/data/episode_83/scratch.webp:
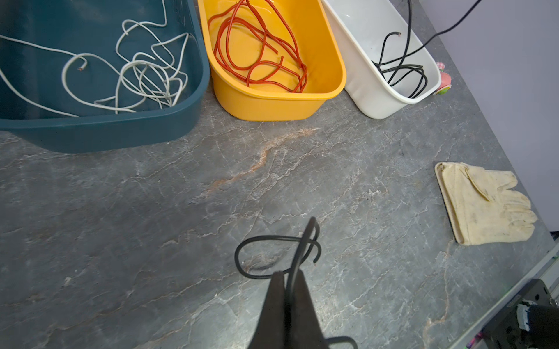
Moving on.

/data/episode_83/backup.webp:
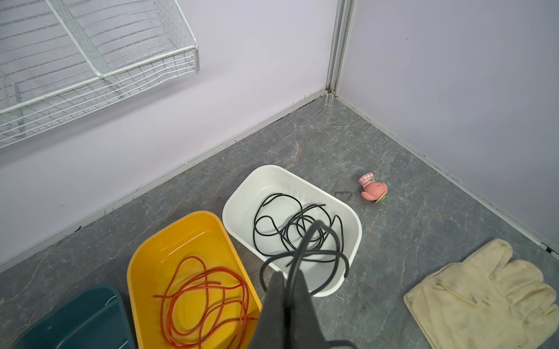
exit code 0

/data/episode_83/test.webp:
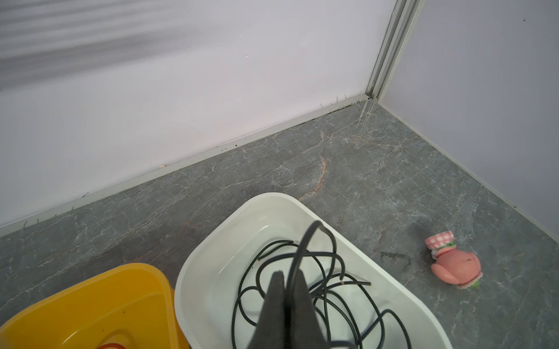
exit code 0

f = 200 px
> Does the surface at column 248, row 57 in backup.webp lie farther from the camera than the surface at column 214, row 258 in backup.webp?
Yes
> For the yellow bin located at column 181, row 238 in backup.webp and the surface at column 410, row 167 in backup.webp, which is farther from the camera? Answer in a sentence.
The surface at column 410, row 167 in backup.webp is more distant.
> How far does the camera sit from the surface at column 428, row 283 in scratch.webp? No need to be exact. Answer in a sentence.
The surface at column 428, row 283 in scratch.webp sits about 268mm away.
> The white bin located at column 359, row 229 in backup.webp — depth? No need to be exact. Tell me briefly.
346mm from the camera.
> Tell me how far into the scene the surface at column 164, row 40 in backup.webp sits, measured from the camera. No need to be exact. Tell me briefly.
360mm or so.
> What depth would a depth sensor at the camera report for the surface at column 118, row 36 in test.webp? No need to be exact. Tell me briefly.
Estimated at 243mm.
